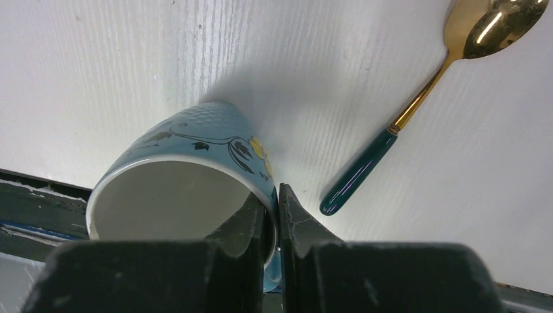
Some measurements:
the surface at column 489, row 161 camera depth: 19.6 centimeters
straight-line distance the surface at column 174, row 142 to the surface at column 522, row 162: 22.6 centimeters
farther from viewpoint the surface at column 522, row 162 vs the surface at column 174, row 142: the surface at column 522, row 162
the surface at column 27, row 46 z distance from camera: 20.3 centimeters
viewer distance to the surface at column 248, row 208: 10.7 centimeters
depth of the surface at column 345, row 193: 21.4 centimeters
